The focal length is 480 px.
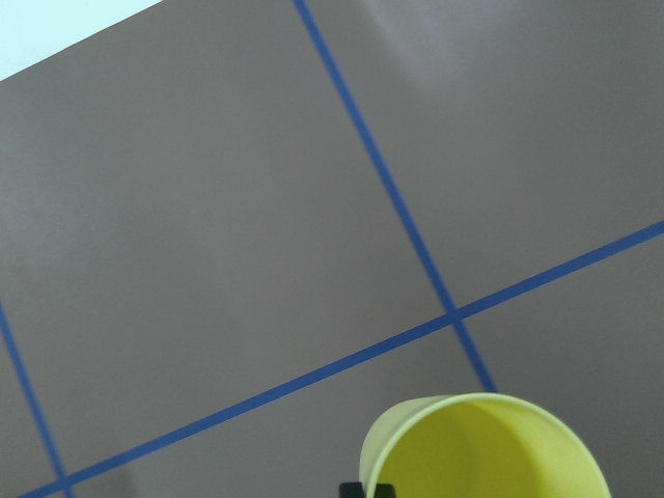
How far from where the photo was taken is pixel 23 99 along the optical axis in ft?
1.59

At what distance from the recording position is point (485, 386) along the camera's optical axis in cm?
41.0

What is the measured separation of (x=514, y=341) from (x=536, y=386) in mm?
41

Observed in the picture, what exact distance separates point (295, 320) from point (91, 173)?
246 millimetres

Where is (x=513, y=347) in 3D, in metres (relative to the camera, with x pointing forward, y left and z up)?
(0.411, -0.154, -0.081)

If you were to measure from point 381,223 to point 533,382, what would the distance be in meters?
0.19

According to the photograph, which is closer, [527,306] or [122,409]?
[527,306]

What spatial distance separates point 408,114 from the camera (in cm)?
44.1

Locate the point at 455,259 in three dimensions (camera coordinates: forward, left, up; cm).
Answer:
(42.3, -10.8, -0.7)

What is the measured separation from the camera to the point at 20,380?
457mm

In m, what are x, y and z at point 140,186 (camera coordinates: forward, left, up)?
(0.463, 0.184, 0.063)

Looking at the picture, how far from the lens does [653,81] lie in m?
0.42

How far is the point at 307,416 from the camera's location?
1.391ft

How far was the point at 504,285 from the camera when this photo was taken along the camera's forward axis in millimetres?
417

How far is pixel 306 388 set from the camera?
42.7 cm

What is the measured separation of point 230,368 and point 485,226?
0.26m

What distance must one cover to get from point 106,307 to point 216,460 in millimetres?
174

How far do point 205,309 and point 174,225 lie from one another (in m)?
0.09

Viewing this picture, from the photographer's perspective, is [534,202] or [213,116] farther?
[213,116]

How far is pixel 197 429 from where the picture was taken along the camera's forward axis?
434 millimetres

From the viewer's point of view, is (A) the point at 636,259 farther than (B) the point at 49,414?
No
